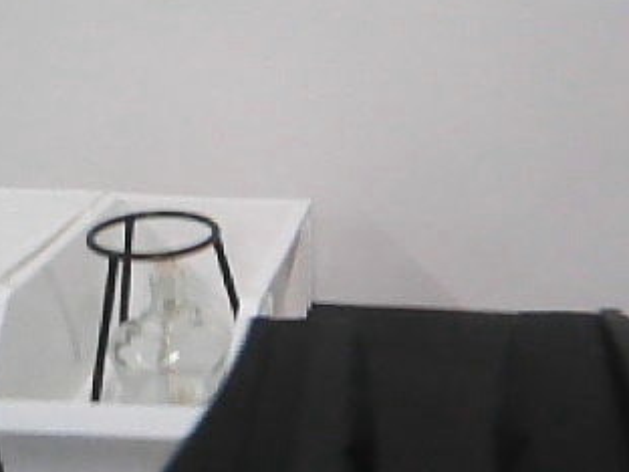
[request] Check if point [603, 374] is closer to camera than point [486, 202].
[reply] Yep.
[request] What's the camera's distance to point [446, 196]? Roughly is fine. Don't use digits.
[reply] Seven hundred ninety-six millimetres.
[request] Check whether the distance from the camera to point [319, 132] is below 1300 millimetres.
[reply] Yep.
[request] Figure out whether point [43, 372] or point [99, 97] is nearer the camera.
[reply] Point [43, 372].
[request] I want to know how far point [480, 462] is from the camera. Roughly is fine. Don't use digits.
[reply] Six hundred twenty-five millimetres.
